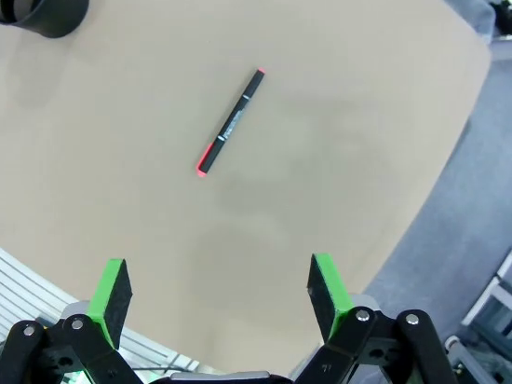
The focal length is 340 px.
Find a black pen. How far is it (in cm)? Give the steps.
Pixel: (215, 146)
Edge pixels: (198, 174), (262, 69)
Apparent span = √((262 - 198)² + (174 - 69)²) = 123 px
Actual span ≈ 13.5 cm
Depth = focal length · actual span / apparent span = 340 · 13.5 / 123 = 37.3 cm
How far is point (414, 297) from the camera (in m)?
1.38
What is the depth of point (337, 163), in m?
0.38
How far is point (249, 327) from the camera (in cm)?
42.4
